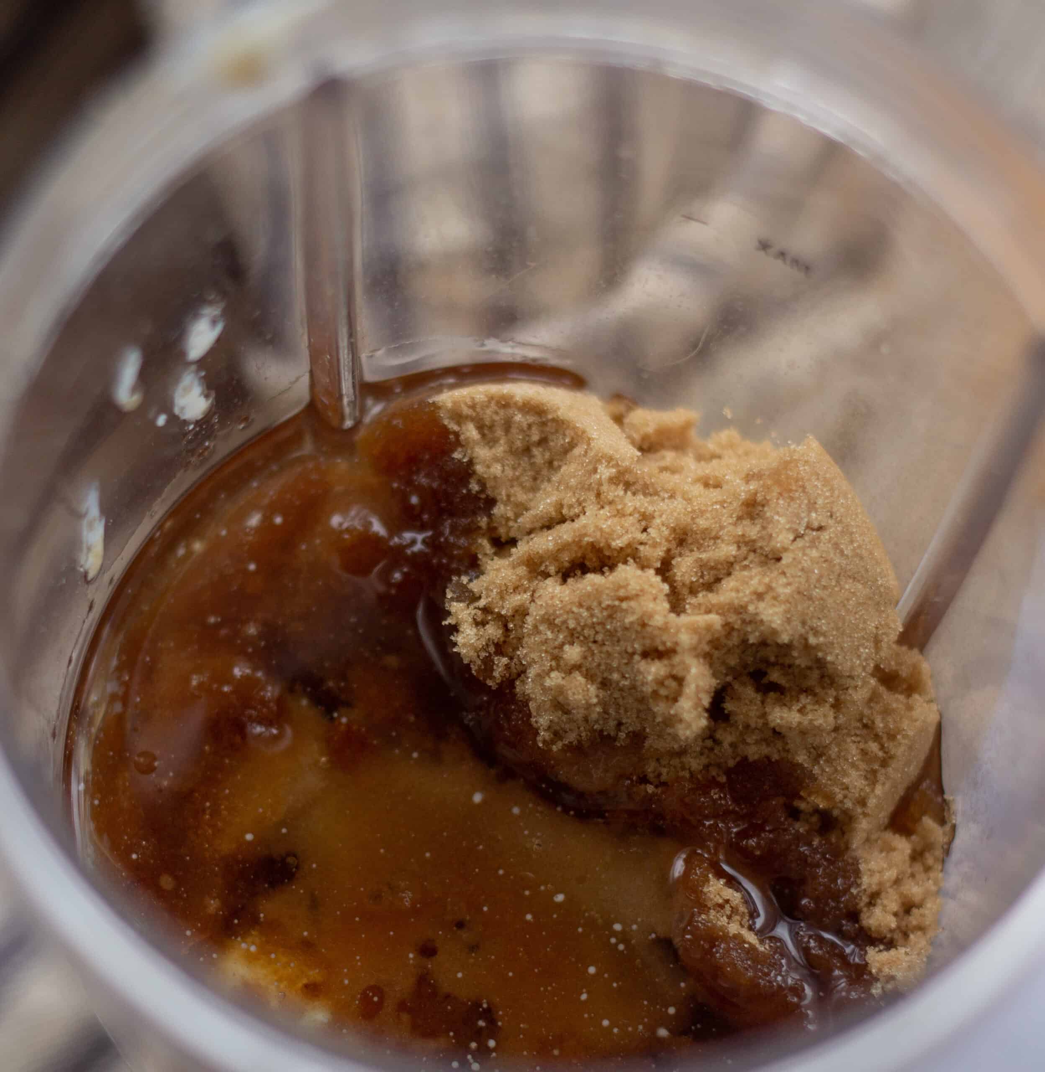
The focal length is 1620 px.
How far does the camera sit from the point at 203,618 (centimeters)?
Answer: 16.6 centimeters
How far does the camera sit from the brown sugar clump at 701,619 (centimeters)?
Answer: 14.3 centimeters
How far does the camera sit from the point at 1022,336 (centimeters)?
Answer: 16.6 centimeters
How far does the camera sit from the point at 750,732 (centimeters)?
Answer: 15.1 centimeters
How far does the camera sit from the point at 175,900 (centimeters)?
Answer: 15.4 centimeters
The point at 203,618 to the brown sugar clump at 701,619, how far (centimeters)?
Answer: 5.4 centimeters
